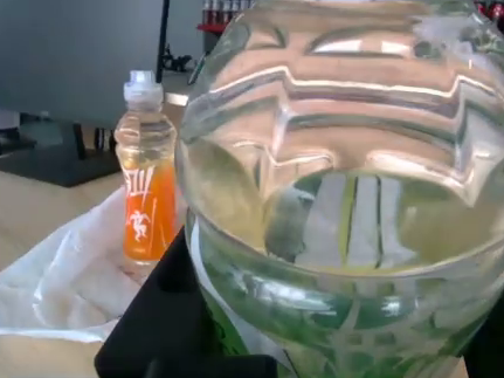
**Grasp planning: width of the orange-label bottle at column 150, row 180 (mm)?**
~55 mm

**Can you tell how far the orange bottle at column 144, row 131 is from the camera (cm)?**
~41.6 cm

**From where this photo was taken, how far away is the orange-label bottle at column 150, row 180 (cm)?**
~43.2 cm

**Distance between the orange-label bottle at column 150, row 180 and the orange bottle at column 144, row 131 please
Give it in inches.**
~2.2 in

